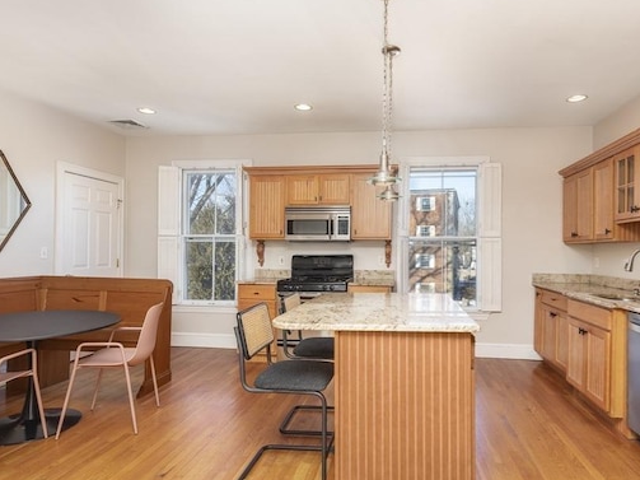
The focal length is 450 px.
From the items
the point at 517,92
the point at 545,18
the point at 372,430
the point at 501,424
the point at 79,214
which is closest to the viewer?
the point at 372,430

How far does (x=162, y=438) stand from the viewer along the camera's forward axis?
2.86 m

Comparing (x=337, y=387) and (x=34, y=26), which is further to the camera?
(x=34, y=26)

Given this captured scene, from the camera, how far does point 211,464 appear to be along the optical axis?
2.55 meters

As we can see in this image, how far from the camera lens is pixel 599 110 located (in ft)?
14.5

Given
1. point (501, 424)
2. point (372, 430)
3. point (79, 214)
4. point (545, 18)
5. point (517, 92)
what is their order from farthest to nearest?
1. point (79, 214)
2. point (517, 92)
3. point (501, 424)
4. point (545, 18)
5. point (372, 430)

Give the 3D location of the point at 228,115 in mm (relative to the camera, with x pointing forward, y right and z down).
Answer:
(4613, -936, -1269)

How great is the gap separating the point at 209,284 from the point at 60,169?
206cm

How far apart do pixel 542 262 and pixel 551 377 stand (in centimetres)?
128

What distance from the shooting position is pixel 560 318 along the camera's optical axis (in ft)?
13.6

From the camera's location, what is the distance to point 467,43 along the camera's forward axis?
3.02m

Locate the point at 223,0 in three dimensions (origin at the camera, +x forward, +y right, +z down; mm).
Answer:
(2474, -528, -1302)

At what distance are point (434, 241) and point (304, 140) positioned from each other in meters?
1.91

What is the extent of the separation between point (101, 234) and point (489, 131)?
4518mm

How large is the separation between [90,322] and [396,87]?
2.94 meters

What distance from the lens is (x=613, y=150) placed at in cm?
377

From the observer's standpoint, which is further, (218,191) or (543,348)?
(218,191)

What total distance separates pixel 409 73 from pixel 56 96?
309 centimetres

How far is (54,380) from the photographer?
400cm

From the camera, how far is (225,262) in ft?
18.1

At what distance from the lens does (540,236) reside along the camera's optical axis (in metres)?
5.06

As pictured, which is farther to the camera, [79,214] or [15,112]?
[79,214]

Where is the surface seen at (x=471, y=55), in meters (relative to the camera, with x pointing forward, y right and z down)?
(3.19, 1.04, -1.27)
